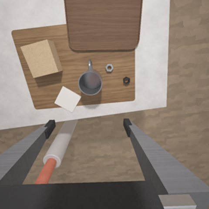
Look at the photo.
Tell me whether the tray at (103, 24) is closer to the camera than the tile at (67, 99). Return a boolean.
True
Please compare the mug at (90, 81) and the box at (42, 58) and say which is nearer to the camera.
The box.
depth of the nut at (111, 68)
I need it in cm.
Approximately 46.6 cm.
